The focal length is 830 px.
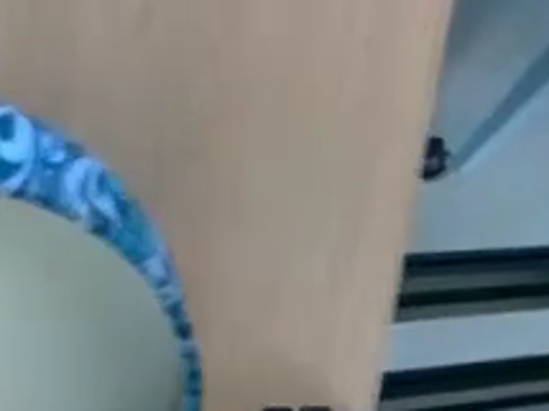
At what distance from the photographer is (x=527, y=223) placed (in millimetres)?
1448

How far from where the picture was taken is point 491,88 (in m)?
1.319

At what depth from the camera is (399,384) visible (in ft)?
1.129

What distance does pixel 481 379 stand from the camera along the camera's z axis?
0.357 metres
